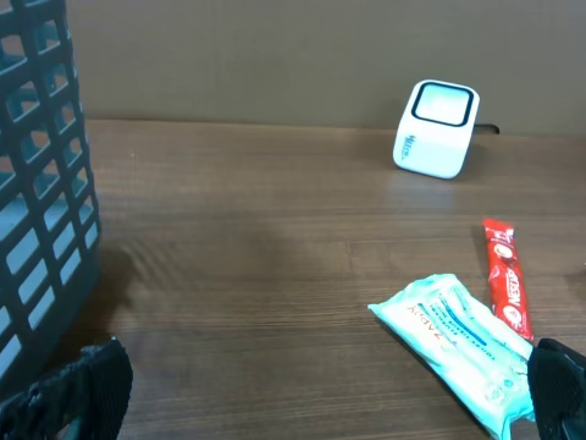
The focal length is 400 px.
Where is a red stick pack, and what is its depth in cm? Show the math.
Location: (506, 275)
Opposite edges: (490, 282), (521, 277)
Span in pixels = sqrt((521 - 490)**2 + (282 - 277)**2) = 31 px
Physical span ~ 2.9 cm
Depth = focal length * physical span / span in pixels = 400 * 2.9 / 31 = 37.4 cm
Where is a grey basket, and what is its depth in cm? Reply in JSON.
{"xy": [20, 201], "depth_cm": 21.2}
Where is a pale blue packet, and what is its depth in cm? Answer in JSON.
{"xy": [468, 344], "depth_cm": 27.5}
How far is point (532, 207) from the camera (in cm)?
47.6
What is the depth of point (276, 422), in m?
0.24
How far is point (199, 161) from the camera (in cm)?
50.0
